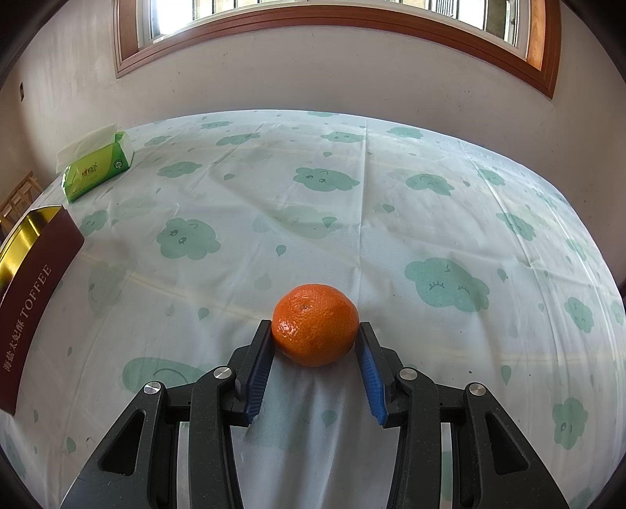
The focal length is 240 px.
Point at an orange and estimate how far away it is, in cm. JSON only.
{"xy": [313, 320], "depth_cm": 9.9}
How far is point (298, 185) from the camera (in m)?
0.22
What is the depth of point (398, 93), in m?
0.49
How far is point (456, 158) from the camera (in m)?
0.30
